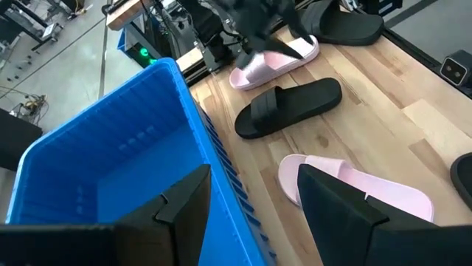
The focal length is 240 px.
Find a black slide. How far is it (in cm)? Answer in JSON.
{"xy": [281, 107], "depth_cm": 55.3}
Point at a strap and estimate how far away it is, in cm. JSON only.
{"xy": [264, 108], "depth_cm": 54.1}
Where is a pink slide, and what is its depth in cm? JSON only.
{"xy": [403, 196], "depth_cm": 36.6}
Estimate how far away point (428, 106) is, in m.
0.441
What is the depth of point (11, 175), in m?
2.824
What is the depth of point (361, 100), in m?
0.505
